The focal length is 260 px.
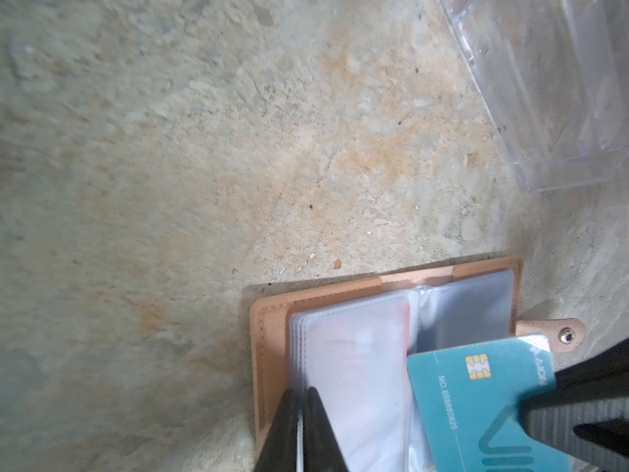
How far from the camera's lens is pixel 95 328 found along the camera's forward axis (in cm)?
7.2

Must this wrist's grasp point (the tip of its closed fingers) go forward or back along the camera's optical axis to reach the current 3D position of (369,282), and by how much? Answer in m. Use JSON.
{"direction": "forward", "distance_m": 0.024}

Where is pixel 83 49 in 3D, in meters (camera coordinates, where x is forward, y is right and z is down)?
(0.066, -0.059, -0.044)

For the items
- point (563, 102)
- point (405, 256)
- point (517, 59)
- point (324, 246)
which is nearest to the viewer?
point (324, 246)

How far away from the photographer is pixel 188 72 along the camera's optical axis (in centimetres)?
7.8

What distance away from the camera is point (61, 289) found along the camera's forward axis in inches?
2.66

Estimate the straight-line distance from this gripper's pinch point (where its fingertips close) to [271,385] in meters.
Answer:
0.01

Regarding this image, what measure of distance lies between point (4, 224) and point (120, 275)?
27 mm

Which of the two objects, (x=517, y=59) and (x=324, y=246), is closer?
(x=324, y=246)

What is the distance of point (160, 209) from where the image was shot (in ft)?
0.25

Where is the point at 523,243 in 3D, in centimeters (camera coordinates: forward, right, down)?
(16.8, 12.7, 0.5)

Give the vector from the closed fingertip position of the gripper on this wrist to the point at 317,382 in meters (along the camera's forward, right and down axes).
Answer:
(0.013, 0.007, -0.001)

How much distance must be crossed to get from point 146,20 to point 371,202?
0.09m

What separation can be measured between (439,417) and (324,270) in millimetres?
94

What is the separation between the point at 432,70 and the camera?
12.0 centimetres

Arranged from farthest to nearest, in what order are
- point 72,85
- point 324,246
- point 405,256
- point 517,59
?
1. point 517,59
2. point 405,256
3. point 324,246
4. point 72,85

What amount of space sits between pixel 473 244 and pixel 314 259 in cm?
9.5

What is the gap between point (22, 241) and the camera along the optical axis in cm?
6.3

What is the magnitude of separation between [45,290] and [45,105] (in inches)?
1.75

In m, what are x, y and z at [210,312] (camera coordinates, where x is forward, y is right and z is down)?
(0.086, -0.035, 0.024)

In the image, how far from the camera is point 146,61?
2.86 inches

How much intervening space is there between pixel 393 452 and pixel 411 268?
87mm

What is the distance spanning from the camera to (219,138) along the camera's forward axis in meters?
0.08

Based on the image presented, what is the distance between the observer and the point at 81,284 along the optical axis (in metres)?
0.07

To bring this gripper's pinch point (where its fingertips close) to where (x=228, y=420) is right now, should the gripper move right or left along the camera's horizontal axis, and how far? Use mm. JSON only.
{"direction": "left", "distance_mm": 26}

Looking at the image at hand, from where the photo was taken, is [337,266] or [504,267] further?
[504,267]

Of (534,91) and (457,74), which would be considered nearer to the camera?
(457,74)
